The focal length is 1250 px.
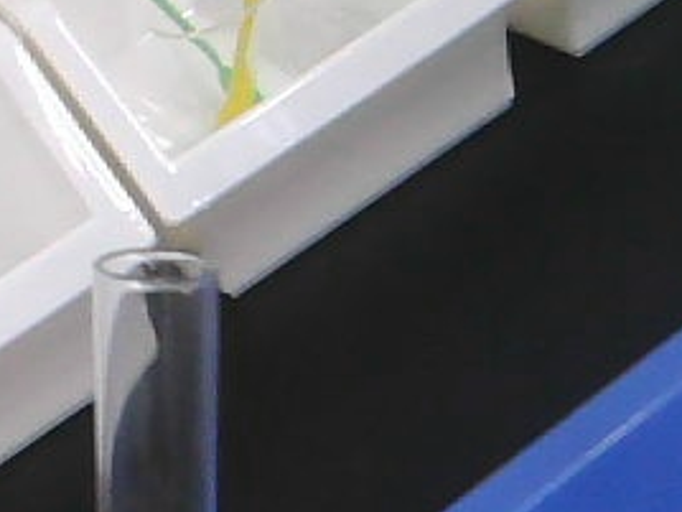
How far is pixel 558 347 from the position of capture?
361mm

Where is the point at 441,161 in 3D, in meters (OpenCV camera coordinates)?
(0.035, -0.033, 0.446)

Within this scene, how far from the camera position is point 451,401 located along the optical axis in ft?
1.174

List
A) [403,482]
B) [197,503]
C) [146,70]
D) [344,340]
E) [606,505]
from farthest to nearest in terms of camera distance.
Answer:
[146,70]
[344,340]
[403,482]
[606,505]
[197,503]

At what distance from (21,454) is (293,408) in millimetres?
94

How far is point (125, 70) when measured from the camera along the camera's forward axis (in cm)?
55.4

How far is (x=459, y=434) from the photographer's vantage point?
347 millimetres

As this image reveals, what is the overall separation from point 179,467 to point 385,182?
0.262m

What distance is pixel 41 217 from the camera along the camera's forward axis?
41.2cm

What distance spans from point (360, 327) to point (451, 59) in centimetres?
9.9

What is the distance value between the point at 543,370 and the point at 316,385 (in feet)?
0.226

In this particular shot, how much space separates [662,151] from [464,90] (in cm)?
7.0

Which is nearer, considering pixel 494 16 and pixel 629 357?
pixel 629 357

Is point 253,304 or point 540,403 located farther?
point 253,304

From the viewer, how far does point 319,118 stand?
1.271ft

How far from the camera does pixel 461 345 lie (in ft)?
1.228

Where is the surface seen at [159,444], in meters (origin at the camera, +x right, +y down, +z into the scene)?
(-0.027, 0.028, 0.185)

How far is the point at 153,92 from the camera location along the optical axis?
534 millimetres

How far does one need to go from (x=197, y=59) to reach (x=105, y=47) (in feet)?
0.166

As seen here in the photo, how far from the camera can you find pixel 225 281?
0.419 m

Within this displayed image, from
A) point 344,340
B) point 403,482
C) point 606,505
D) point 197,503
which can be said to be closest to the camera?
point 197,503

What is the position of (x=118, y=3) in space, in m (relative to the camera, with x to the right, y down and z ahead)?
(-0.100, -0.113, 0.565)
